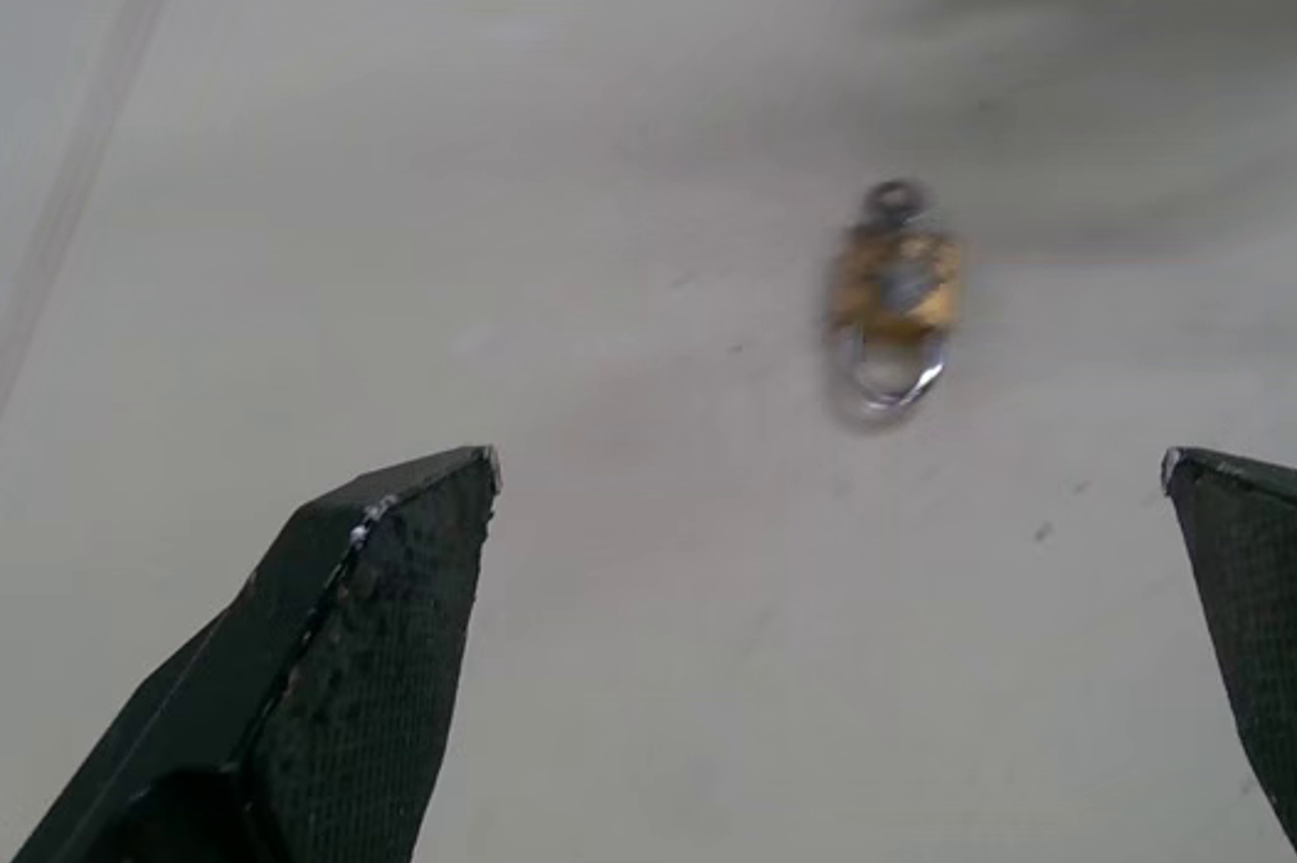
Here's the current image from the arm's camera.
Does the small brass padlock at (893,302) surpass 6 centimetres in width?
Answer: no
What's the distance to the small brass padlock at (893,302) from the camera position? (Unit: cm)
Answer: Somewhere near 19.2 centimetres.
